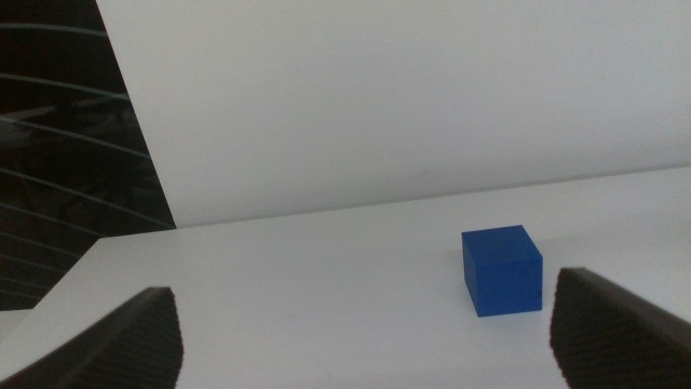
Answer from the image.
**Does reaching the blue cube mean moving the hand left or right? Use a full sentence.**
In this image, the blue cube sits on the gripper's right.

